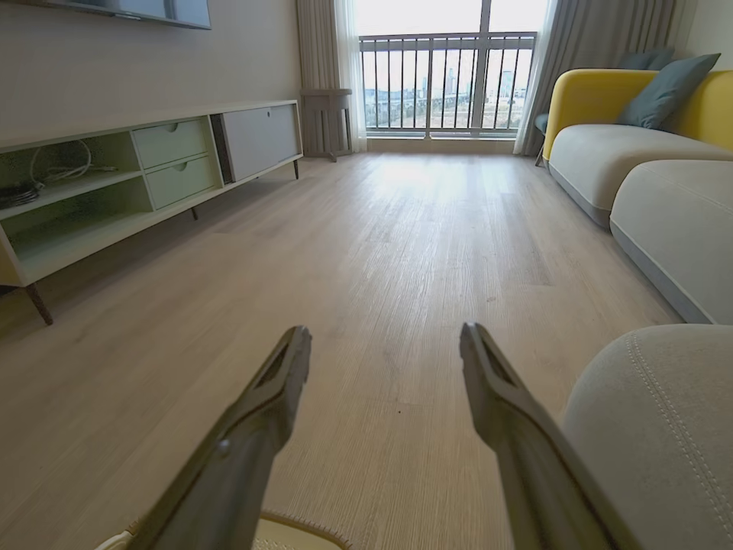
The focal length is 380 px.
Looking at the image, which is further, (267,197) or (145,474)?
(267,197)

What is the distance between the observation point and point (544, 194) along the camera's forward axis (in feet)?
6.858

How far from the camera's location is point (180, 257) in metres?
1.493

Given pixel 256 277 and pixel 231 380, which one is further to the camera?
pixel 256 277

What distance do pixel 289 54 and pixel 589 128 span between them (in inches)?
97.36

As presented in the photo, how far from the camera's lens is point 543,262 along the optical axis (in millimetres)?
1343

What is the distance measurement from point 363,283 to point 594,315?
699 mm

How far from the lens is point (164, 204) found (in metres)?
1.485

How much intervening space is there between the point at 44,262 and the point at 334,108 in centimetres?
262.4

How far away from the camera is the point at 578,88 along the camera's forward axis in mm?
2236

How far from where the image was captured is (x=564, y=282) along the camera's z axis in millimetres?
1200

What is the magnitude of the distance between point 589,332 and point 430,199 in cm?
131.3

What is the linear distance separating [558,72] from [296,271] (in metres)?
2.788

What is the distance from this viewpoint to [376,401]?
800 mm

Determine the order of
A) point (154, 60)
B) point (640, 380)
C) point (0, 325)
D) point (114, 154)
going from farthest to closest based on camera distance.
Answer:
point (154, 60)
point (114, 154)
point (0, 325)
point (640, 380)

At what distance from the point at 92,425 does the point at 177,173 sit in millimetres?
1062

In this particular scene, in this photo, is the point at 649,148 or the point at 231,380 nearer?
the point at 231,380

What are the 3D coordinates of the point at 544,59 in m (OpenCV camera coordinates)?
(1.387, -1.689, 2.839)

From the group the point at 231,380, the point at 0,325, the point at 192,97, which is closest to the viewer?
the point at 231,380

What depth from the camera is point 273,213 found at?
195.9 centimetres

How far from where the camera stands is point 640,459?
1.084 feet

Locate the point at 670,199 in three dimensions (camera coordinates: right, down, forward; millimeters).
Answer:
(865, -214, 1016)

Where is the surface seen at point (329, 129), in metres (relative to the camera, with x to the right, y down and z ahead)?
(-0.322, -1.271, 3.283)
